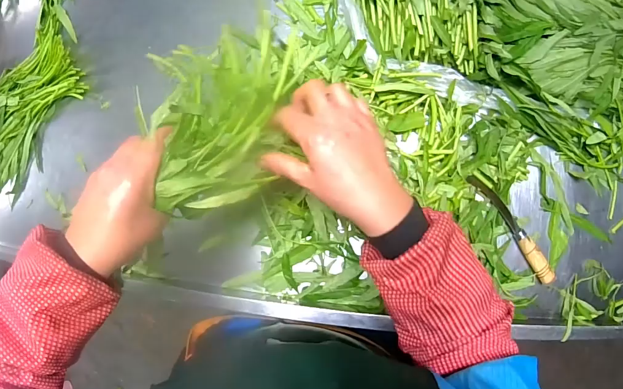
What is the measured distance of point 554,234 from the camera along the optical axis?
0.472 metres

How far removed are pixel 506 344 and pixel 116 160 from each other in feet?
1.282

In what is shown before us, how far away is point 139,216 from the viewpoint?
0.294m

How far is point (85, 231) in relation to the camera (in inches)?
10.78

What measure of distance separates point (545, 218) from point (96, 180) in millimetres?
567

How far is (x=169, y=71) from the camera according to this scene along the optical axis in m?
0.375

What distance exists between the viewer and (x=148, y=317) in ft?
4.665

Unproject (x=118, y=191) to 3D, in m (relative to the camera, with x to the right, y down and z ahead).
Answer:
(-0.157, -0.004, 0.280)

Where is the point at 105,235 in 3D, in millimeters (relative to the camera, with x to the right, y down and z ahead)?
(-166, 32, 272)

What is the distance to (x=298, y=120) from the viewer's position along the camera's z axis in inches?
12.92

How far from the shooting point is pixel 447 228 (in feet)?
1.003

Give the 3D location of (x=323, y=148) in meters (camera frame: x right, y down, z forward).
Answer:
(0.011, -0.039, 0.318)

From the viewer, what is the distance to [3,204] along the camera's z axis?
0.627 m

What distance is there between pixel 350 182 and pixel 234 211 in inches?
10.79

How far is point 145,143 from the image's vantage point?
0.302 m
